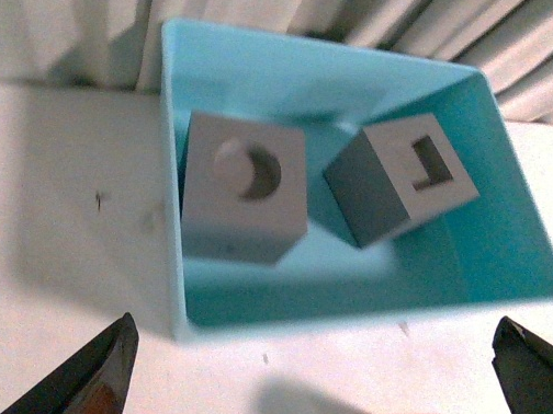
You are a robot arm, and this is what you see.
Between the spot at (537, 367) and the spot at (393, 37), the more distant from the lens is the spot at (393, 37).
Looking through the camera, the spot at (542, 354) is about 3.3 inches away.
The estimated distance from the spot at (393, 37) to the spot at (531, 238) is 8.3 inches.
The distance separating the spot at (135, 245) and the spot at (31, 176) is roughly 3.7 inches.
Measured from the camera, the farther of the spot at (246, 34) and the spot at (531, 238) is the spot at (531, 238).
